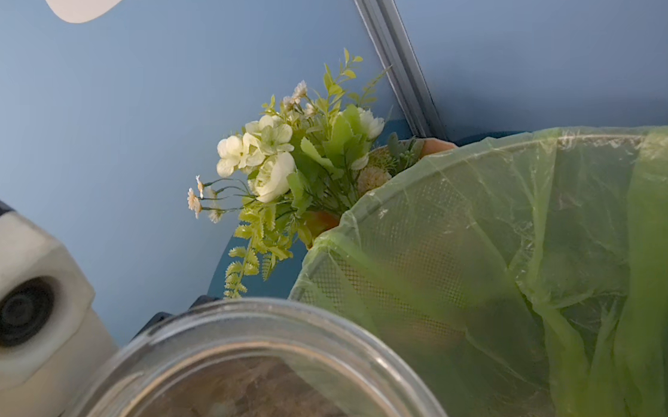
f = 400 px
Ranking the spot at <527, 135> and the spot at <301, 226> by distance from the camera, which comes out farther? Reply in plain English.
The spot at <301, 226> is the more distant one.
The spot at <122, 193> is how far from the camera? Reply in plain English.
Looks like 0.507 m.
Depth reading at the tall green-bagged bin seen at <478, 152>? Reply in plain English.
The tall green-bagged bin seen at <478, 152> sits about 0.309 m away.
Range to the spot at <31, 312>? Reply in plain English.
Maybe 0.075 m.
